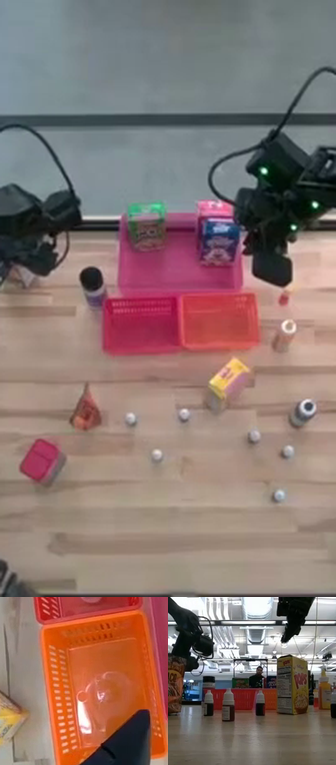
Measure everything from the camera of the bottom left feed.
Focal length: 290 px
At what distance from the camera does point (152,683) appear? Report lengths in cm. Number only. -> 29.9
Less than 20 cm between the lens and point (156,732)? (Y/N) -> N
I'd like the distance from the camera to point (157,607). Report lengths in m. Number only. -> 0.350
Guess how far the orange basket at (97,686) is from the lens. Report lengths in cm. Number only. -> 35.4
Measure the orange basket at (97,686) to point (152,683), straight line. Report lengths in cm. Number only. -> 7.8
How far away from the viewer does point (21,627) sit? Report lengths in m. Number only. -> 0.383
